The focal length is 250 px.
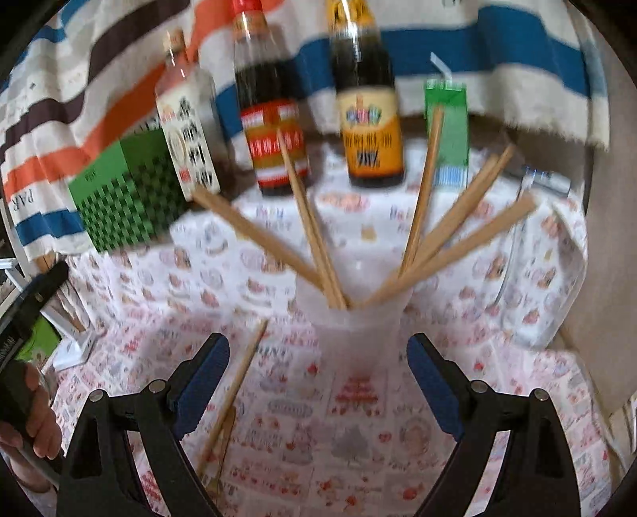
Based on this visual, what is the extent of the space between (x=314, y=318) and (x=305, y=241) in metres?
0.097

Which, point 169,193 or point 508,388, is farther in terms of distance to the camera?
point 169,193

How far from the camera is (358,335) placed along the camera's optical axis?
0.568 feet

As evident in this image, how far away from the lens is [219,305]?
0.329m

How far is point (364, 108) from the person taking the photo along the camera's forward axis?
0.583ft

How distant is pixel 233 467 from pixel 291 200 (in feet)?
0.867

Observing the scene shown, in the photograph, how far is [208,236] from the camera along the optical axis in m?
0.261

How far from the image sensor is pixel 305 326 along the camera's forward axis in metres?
0.295

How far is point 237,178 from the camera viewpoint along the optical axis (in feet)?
0.948

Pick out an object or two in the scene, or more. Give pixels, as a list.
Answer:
- clear plastic cup [354, 330]

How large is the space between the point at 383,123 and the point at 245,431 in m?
0.309

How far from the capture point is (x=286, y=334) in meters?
0.289

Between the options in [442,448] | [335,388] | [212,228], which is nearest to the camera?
[442,448]

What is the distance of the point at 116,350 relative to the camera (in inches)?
11.32

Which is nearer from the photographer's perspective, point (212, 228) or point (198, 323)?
point (212, 228)

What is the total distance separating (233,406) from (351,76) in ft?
1.090

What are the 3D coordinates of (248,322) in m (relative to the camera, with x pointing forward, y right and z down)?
(0.316, -0.095, 0.073)

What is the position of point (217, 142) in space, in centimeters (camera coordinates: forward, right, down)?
(24.5, -12.0, -15.0)
